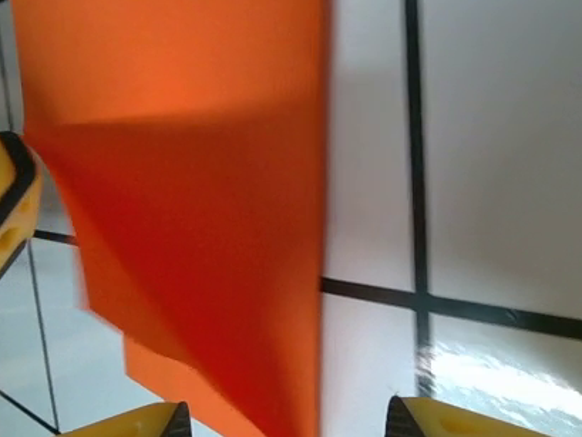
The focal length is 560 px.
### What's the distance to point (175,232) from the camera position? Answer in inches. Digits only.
6.4

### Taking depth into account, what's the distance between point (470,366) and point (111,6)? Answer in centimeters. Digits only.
13.9

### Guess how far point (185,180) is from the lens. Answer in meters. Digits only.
0.157

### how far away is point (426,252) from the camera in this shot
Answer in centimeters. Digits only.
11.6

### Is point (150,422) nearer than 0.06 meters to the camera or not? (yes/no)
No.

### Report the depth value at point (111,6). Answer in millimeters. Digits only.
165

